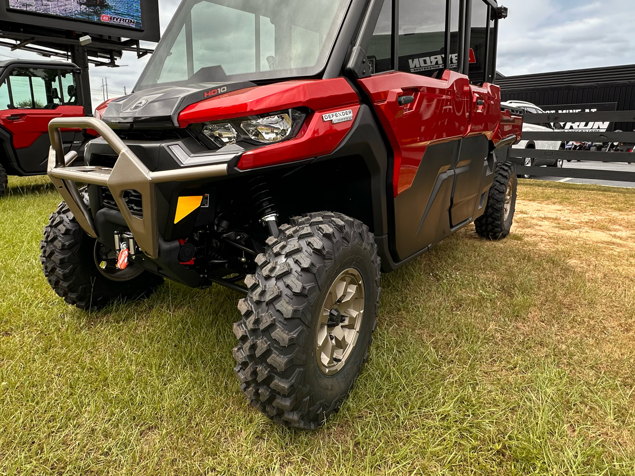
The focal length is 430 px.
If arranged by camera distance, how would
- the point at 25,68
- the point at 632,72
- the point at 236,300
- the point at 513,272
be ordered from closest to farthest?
the point at 236,300 < the point at 513,272 < the point at 25,68 < the point at 632,72

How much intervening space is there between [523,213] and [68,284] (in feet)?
18.7

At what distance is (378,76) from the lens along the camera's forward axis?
6.56ft

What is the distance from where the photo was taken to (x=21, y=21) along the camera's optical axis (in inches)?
438

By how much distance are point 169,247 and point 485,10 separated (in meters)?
3.20

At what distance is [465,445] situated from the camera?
1742 mm

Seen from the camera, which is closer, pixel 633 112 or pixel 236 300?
pixel 236 300

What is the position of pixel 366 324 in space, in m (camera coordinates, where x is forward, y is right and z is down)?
(2.05, 0.23, 0.39)

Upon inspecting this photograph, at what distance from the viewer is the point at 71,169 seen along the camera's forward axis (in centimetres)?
196

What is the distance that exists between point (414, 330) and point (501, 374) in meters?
0.54

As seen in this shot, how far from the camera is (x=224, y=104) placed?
1619 millimetres

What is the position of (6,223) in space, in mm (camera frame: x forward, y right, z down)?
(4958, -3560, -183)

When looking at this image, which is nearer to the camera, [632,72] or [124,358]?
[124,358]

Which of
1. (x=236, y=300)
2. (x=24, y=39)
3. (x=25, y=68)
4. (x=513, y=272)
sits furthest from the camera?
(x=24, y=39)

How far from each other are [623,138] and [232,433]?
27.6 feet

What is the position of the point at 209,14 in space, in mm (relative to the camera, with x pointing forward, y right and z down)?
(2416, -624, -1290)

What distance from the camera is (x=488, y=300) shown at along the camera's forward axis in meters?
3.00

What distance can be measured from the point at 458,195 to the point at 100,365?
8.05ft

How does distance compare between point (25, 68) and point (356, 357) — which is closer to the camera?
point (356, 357)

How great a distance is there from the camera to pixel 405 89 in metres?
2.15

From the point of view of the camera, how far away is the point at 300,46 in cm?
196

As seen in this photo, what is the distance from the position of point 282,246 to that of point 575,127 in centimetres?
2155

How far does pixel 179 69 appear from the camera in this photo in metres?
2.43
